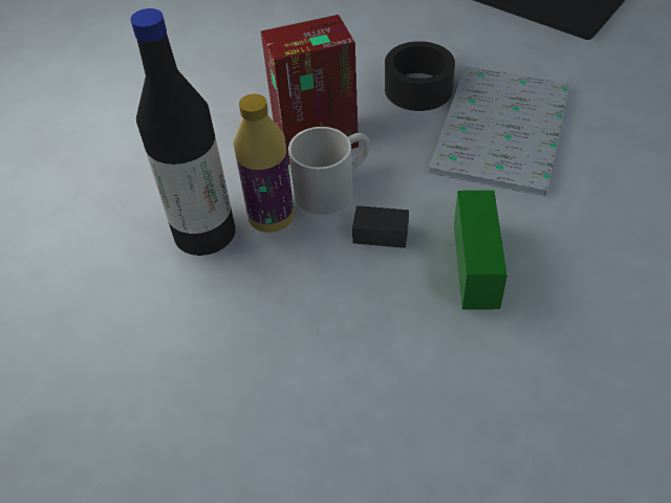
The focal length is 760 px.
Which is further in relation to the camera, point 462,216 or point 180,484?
point 462,216

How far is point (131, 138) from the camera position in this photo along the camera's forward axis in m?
1.060

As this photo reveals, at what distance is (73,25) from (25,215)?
0.422 m

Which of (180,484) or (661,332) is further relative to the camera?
(661,332)

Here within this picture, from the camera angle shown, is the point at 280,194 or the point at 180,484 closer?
the point at 180,484

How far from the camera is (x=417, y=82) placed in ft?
3.406

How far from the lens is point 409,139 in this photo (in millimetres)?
1034

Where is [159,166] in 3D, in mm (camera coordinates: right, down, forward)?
(-186, -91, 811)

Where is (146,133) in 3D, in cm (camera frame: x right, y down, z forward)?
(-19.3, -12.0, 78.1)

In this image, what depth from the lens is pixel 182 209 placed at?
856mm

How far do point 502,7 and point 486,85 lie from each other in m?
0.213

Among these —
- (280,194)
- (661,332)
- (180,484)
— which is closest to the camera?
(180,484)

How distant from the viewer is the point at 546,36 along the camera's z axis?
117.6 centimetres

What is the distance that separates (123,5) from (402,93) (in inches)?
20.99

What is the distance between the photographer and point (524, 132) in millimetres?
1017

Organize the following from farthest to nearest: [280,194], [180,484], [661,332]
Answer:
1. [280,194]
2. [661,332]
3. [180,484]

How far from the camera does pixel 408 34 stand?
47.03 inches

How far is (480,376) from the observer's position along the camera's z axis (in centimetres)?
79.1

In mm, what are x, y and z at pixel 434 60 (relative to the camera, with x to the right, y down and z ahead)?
(145, -279, 1100)

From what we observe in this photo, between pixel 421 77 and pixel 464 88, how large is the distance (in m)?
0.074

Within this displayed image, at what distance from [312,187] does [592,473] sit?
17.57 inches

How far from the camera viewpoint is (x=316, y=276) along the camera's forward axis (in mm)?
889

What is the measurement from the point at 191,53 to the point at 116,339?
0.526 meters
